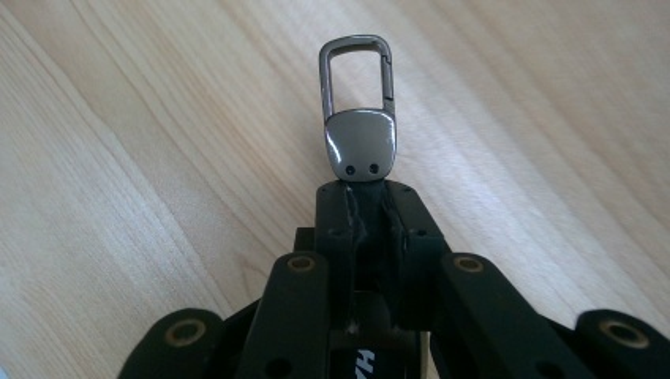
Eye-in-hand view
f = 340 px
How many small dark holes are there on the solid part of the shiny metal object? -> There are two small dark holes on it.
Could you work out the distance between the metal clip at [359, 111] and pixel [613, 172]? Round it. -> It's about 4 inches.
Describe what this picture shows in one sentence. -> A black robotic gripper is holding or touching a shiny dark metal carabiner-style clip above a pale wood-grain surface.
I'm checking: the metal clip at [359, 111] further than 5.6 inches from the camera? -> nope
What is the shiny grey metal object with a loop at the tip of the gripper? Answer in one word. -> Carabiner
